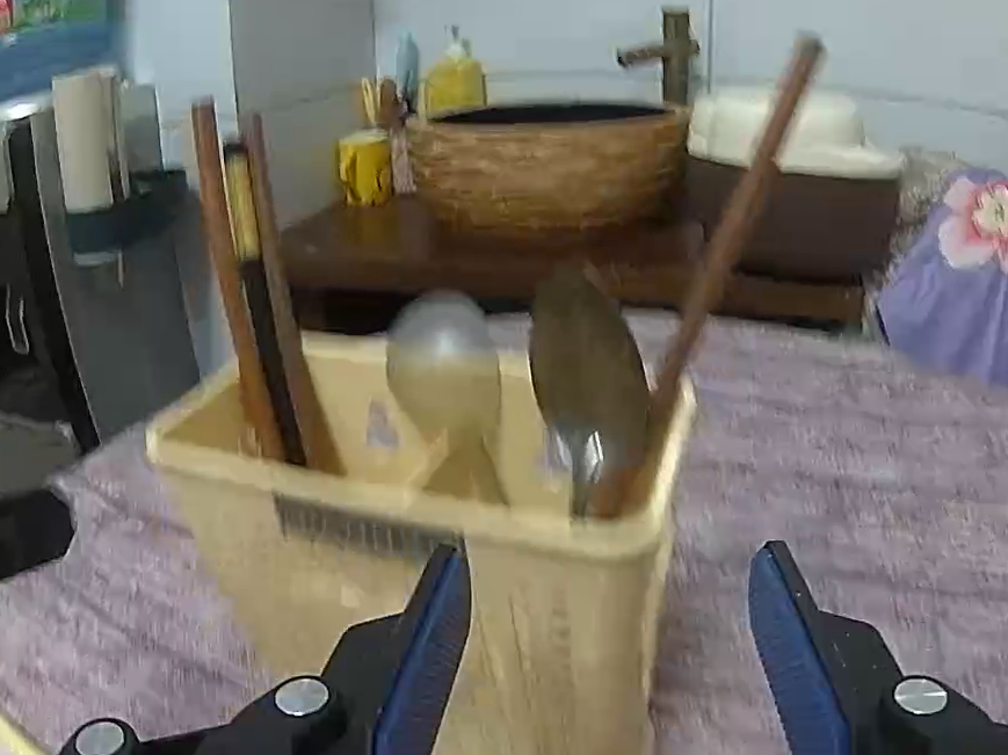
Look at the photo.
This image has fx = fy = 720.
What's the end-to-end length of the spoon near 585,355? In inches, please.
Roughly 2.2 inches
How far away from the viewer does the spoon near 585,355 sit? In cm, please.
Roughly 18.3 centimeters
